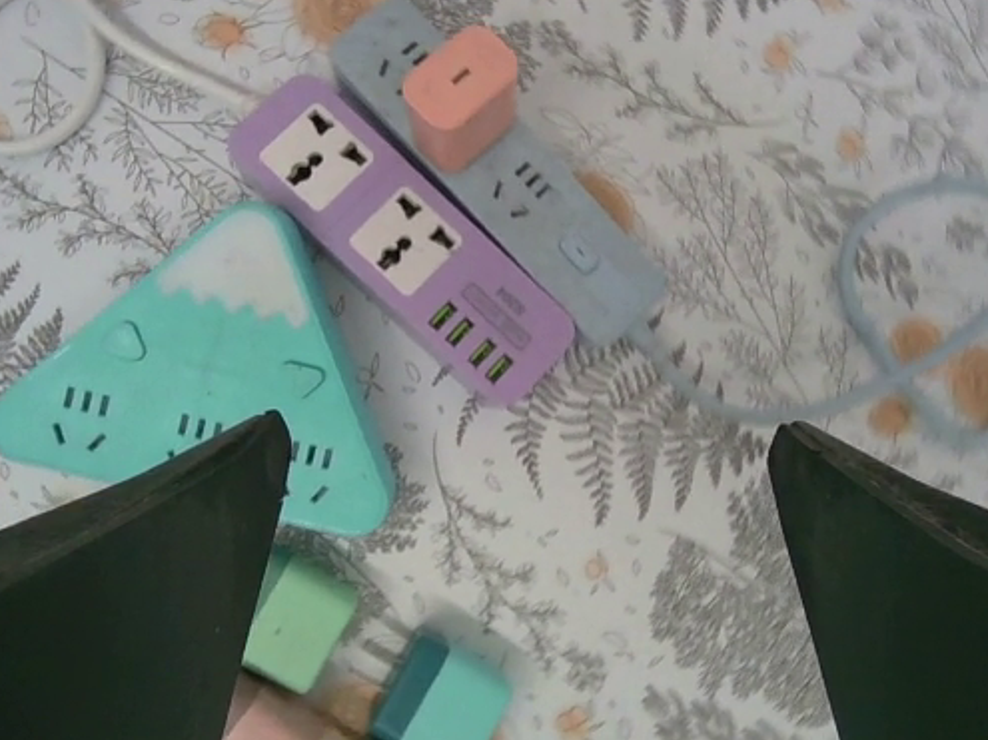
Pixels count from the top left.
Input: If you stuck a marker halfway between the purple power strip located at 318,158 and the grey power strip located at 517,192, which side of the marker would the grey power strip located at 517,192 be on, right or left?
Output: right
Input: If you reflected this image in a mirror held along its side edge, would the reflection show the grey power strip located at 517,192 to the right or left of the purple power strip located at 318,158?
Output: left
